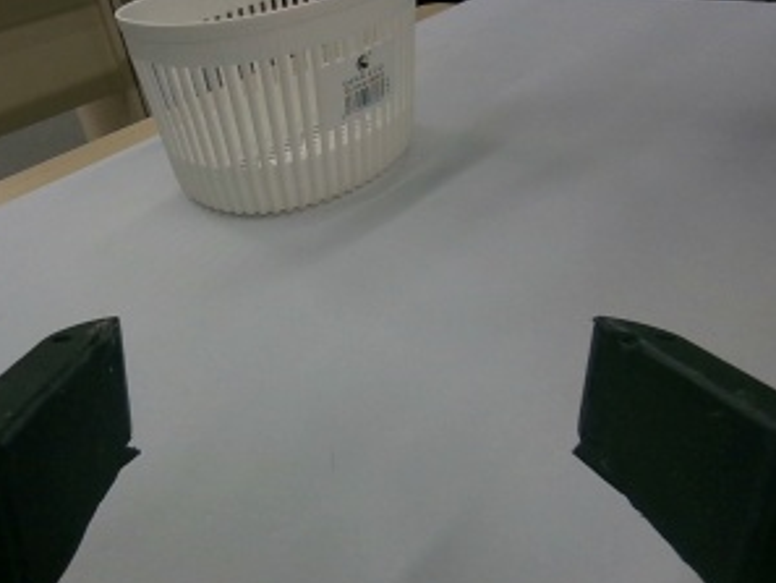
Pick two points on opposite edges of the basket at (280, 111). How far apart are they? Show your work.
True size ≈ 14.3 cm
Edges: (150, 103), (411, 103)
Apparent size = 411 - 150 = 261 px
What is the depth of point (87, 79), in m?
1.555
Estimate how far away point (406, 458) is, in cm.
18.7
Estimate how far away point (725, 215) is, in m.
0.272
